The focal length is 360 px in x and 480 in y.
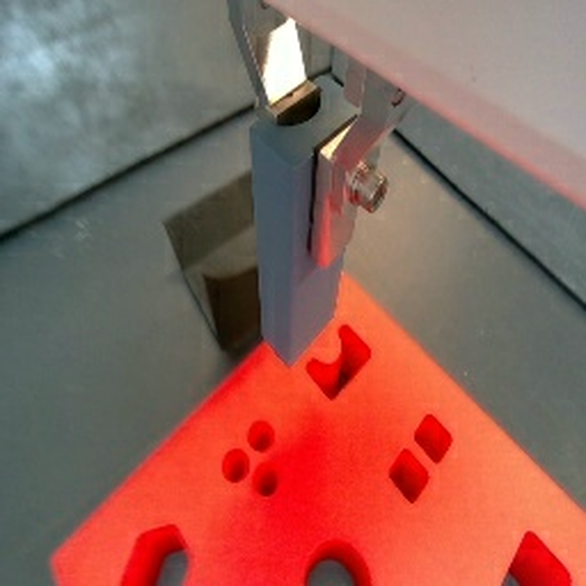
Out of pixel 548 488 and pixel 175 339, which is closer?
pixel 548 488

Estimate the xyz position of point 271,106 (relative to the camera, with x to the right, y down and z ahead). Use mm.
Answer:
(-5, -50, 127)

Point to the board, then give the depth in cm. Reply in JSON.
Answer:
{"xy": [218, 493], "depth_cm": 20.6}

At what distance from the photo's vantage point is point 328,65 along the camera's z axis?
516 mm

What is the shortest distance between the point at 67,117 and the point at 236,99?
0.644 ft

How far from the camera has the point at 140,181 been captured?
0.417 m

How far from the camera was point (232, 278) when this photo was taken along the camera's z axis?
0.267 m

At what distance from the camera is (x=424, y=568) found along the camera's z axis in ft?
0.610

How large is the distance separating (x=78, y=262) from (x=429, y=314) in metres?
0.342

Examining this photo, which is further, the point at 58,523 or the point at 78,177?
the point at 78,177

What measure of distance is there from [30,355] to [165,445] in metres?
0.177

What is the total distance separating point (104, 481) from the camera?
259 mm

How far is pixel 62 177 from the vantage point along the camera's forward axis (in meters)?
0.389

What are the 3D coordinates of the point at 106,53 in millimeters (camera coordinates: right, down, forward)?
(-205, -206, 403)

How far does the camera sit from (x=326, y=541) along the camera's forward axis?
194 millimetres

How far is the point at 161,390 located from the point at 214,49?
1.090 feet

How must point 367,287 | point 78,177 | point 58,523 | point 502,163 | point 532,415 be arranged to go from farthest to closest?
point 78,177
point 502,163
point 367,287
point 532,415
point 58,523

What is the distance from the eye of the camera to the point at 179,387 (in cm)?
29.3
